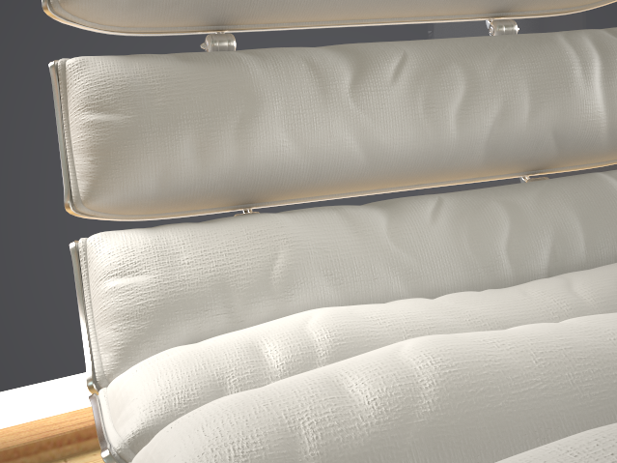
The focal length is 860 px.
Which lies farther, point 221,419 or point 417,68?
point 417,68

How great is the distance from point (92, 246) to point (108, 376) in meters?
0.10

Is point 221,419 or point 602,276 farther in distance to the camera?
point 602,276

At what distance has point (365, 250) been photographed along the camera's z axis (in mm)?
625

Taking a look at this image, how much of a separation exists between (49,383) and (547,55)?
0.79m

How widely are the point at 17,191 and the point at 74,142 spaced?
0.51 metres

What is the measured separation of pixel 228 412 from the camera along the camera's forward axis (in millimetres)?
359

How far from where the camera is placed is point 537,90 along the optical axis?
72 centimetres

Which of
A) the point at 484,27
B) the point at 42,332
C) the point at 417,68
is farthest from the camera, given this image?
the point at 484,27

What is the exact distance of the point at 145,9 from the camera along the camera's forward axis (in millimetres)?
686

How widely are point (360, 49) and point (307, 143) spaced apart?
102 millimetres

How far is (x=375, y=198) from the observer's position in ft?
4.49

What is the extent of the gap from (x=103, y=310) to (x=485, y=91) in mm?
356

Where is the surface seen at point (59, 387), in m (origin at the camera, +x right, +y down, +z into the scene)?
(-0.33, 0.21, 1.18)

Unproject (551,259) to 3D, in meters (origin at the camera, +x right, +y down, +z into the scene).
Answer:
(0.19, 0.02, 0.66)

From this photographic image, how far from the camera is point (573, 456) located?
25 centimetres

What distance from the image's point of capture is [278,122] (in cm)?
66

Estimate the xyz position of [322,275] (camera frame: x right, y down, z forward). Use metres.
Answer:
(0.01, 0.03, 0.61)

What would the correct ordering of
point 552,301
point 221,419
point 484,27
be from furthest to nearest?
point 484,27, point 552,301, point 221,419

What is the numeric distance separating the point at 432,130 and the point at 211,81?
186 millimetres

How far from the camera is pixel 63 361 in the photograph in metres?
1.17

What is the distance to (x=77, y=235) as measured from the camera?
116 centimetres
